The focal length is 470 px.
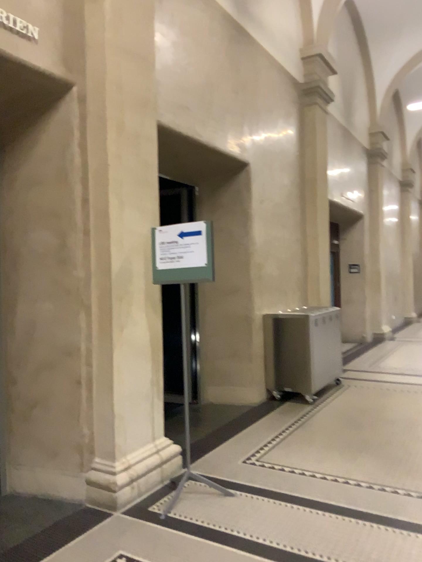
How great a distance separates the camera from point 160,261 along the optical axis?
124 inches

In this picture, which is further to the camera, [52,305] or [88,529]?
[52,305]

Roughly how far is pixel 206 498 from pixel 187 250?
1.62 metres

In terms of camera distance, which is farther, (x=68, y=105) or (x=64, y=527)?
(x=68, y=105)

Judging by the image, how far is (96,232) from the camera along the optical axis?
3080 mm

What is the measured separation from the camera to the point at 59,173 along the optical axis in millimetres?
3086

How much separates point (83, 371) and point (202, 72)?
2988mm

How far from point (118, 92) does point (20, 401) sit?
2.21m

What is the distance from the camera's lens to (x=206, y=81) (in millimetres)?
4488

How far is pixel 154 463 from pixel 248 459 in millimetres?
842

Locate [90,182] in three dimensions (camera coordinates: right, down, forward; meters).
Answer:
(-0.81, -0.64, 3.09)

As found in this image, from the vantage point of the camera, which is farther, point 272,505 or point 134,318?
point 134,318

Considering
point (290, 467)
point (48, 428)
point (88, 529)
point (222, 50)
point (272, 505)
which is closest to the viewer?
point (88, 529)

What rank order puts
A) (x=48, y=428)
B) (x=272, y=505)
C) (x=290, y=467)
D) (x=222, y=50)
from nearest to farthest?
(x=272, y=505) → (x=48, y=428) → (x=290, y=467) → (x=222, y=50)

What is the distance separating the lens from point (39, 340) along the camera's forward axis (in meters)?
3.13

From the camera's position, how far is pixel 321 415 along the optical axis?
478 centimetres

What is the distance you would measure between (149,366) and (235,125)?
9.34ft

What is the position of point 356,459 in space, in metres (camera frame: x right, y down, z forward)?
(1.12, 1.40, 3.63)

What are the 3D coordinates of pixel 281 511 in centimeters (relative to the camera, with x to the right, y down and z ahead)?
(42, 141, 283)

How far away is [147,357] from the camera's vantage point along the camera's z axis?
11.0ft

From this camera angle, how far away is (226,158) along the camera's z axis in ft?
15.8

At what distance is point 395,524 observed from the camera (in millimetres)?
2656

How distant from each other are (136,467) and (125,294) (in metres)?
1.16
